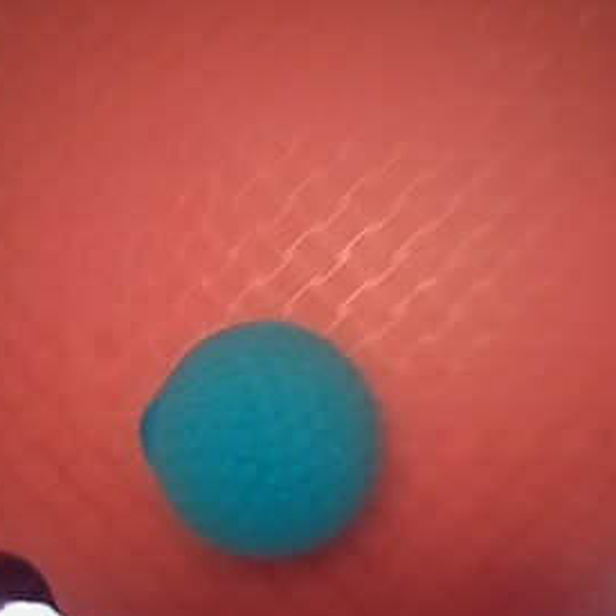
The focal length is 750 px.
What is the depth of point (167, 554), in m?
0.15
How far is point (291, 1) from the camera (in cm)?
16.6
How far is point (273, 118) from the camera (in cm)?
16.3
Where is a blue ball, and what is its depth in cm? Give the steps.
Location: (261, 435)
Opposite edges: (168, 494), (365, 387)
Apparent span = √((365 - 168)² + (494 - 387)²) = 224 px
Actual span ≈ 3.9 cm
Distance from the camera = focal length × actual span / apparent span = 750 × 3.9 / 224 = 13.1 cm
